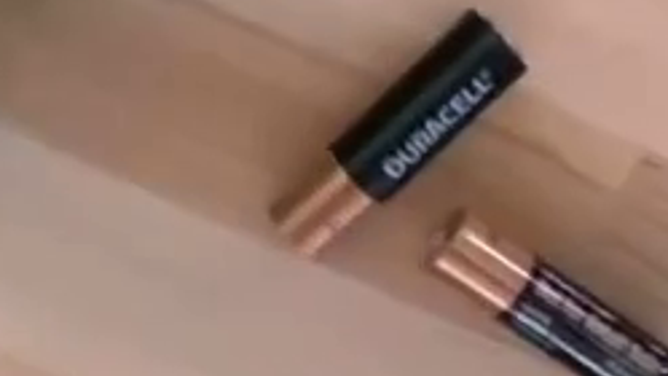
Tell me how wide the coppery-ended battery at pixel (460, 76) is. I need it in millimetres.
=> 13 millimetres.
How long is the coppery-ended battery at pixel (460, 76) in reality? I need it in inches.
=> 1.9 inches.
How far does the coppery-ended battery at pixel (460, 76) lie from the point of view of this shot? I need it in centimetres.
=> 13.7 centimetres.
